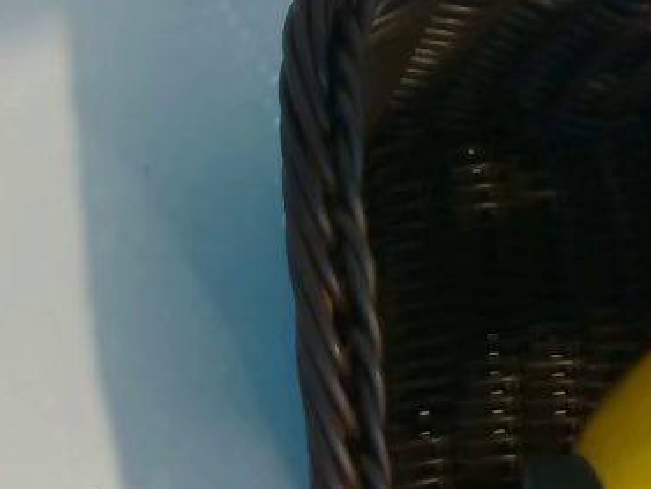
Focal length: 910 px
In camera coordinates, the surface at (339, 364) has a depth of 14.5 centimeters.
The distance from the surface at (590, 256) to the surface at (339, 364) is 9.5 centimeters.
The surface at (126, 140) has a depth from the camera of 19.5 centimeters.
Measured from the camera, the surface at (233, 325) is 20.5 centimeters away.
